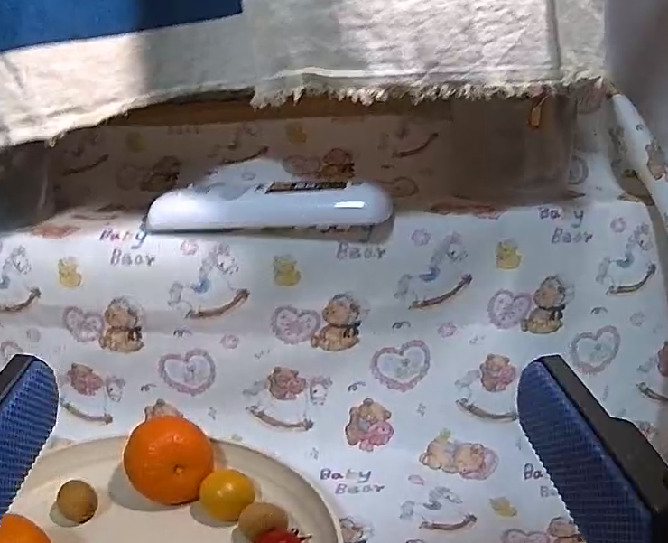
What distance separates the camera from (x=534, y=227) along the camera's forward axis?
319 mm

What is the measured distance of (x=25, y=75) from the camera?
0.751 ft

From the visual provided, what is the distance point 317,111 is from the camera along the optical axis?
0.426m

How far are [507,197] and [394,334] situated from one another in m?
0.109

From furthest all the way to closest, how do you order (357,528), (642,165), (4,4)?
(642,165)
(357,528)
(4,4)

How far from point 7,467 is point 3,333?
0.292m

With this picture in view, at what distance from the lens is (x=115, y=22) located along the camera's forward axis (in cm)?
27.5

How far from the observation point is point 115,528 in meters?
0.261

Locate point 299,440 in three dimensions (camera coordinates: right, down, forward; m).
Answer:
(-0.021, 0.109, 0.344)

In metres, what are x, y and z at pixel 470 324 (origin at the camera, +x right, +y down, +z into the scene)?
(0.085, 0.034, 0.336)

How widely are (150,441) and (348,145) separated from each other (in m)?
0.261

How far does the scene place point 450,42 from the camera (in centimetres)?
22.7

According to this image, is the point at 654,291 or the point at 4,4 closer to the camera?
the point at 4,4

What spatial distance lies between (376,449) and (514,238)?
155mm

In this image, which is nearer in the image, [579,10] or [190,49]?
[579,10]

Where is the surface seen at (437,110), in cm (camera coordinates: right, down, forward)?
(8.3, -12.5, 41.9)

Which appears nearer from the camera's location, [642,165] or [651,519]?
[651,519]

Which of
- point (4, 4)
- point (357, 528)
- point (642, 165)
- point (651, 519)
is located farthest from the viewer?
point (642, 165)

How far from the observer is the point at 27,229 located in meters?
0.332

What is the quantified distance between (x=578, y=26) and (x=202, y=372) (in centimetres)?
28.5

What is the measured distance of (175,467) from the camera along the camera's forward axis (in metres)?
0.275

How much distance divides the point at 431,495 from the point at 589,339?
142mm

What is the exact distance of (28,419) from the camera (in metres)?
0.093
